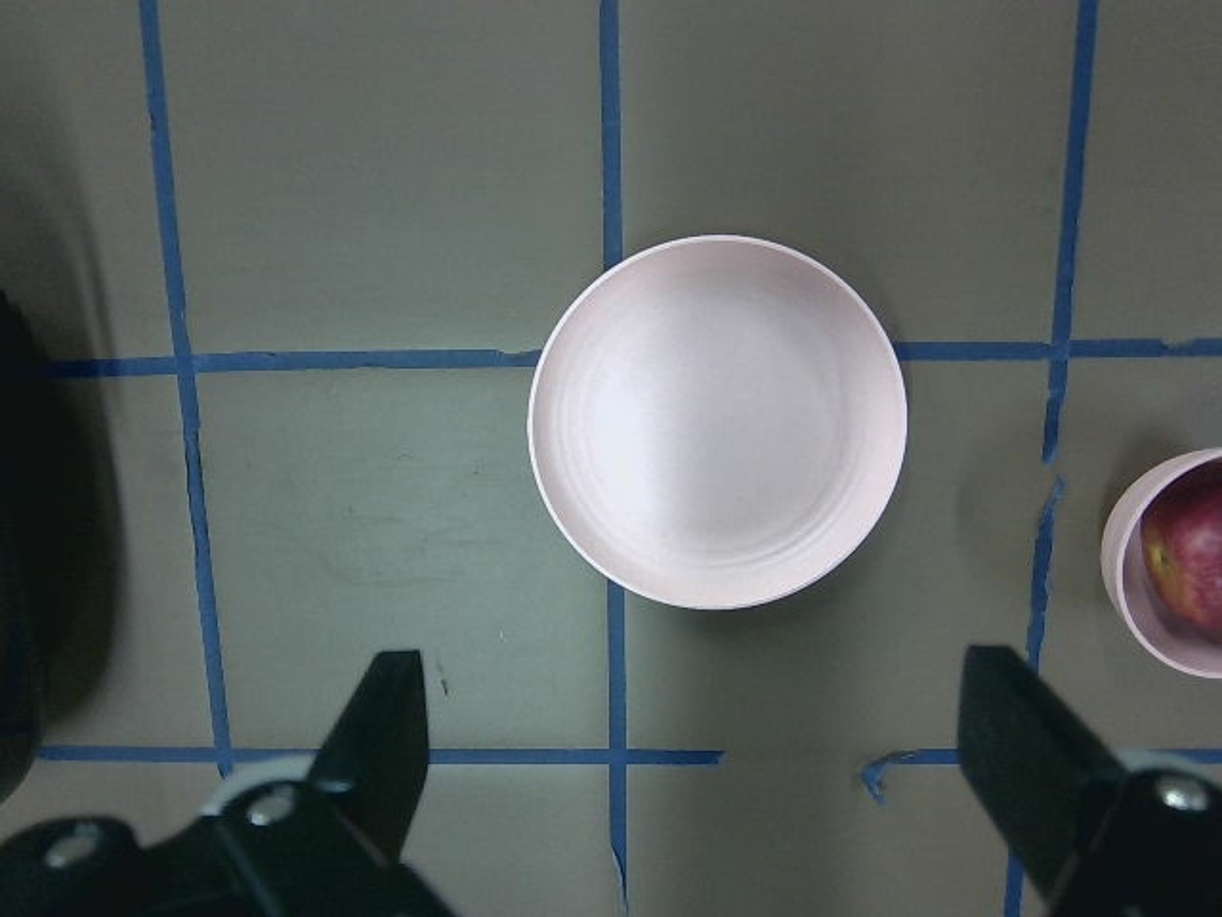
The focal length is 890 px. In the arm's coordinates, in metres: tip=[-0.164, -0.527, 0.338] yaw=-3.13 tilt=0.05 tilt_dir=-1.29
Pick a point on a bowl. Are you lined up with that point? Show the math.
Bowl: pixel (718, 419)
Spot straight below the gripper: (670, 429)
Offset right in the image ≈ 0.027 m
Offset up in the image ≈ 0.006 m
Image right, in the arm's axes = (cos(yaw), sin(yaw)) = (cos(-3.13), sin(-3.13)) = (-1.000, -0.012)
Image up, in the arm's axes = (-sin(yaw), cos(yaw)) = (0.012, -1.000)
Move = offset right × image right + offset up × image up = 0.027 × (-1.000, -0.012) + 0.006 × (0.012, -1.000) = (-0.027, -0.006) m
Goal = tip + move = (-0.164, -0.527) + (-0.027, -0.006) = (-0.191, -0.533) m
Distance to move = √((-0.027)² + (-0.006)²) = 0.028 m
Lined up (within 0.02 m)? 0.028 ≥ 0.02, so no
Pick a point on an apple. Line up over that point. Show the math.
Apple: pixel (1180, 524)
Spot straight below the gripper: (670, 429)
Offset right in the image ≈ 0.256 m
Offset up in the image ≈ -0.047 m
Image right, in the arm's axes = (cos(yaw), sin(yaw)) = (cos(-3.13), sin(-3.13)) = (-1.000, -0.012)
Image up, in the arm's axes = (-sin(yaw), cos(yaw)) = (0.012, -1.000)
Move = offset right × image right + offset up × image up = 0.256 × (-1.000, -0.012) + (-0.047) × (0.012, -1.000) = (-0.257, 0.044) m
Goal = tip + move = (-0.164, -0.527) + (-0.257, 0.044) = (-0.421, -0.483) m
Distance to move = √((-0.257)² + 0.044²) = 0.261 m
Lined up to begin with (within 0.02 m)? 0.261 ≥ 0.02, so no
